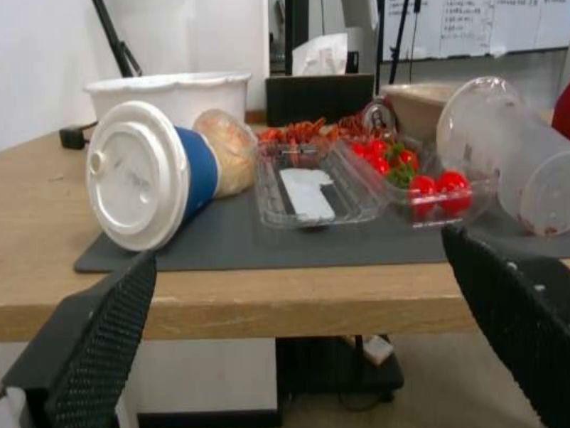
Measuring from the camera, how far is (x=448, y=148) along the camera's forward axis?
0.36 m

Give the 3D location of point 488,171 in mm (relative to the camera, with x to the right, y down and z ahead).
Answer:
(178, -28, 309)

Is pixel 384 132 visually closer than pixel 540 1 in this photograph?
Yes

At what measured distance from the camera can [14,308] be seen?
0.692ft

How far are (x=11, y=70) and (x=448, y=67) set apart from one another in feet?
9.32

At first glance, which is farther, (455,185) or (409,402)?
(409,402)

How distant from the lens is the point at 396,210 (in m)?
0.29

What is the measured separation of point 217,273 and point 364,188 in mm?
148

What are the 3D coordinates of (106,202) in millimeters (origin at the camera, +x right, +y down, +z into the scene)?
(-134, -6, 253)

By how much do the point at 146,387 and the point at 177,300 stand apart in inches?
36.24

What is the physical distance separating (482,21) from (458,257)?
286.6cm

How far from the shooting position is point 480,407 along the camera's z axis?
3.701 feet

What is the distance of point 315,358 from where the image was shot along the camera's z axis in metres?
1.18

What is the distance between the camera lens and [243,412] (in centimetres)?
103.4

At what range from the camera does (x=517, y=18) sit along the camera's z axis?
246.8 centimetres

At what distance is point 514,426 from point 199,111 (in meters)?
1.19

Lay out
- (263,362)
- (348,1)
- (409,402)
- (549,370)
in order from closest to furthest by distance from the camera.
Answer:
(549,370) → (263,362) → (409,402) → (348,1)

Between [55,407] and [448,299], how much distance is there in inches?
8.28

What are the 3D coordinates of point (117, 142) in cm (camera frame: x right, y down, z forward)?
(-12.3, -3.9, 24.9)

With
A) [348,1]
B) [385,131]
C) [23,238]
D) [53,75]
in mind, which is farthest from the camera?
[348,1]

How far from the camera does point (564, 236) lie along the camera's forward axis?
27.6cm

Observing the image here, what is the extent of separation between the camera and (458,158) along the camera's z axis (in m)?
0.35
